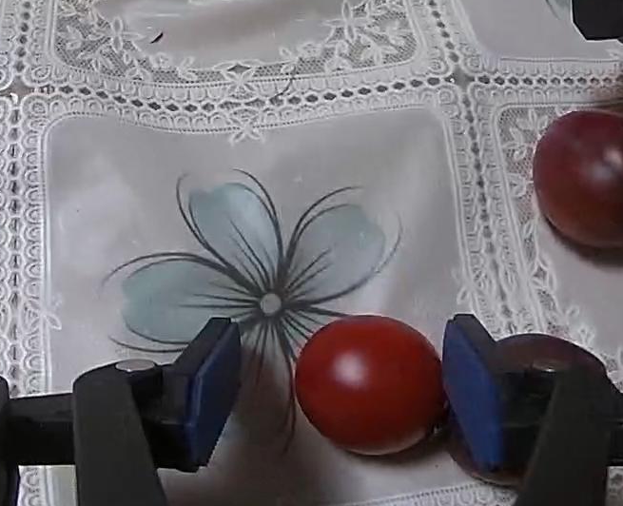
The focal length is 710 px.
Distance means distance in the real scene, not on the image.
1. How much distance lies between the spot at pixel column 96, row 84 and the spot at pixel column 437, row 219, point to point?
0.106 metres.
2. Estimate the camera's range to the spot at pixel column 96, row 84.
0.196 metres.
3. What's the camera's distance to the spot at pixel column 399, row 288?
0.191 metres.
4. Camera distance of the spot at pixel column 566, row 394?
0.095 metres.
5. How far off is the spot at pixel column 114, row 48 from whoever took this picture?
0.208 metres.
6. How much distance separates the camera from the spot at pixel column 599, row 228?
0.184 metres.
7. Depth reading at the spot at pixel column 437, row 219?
0.200 metres.
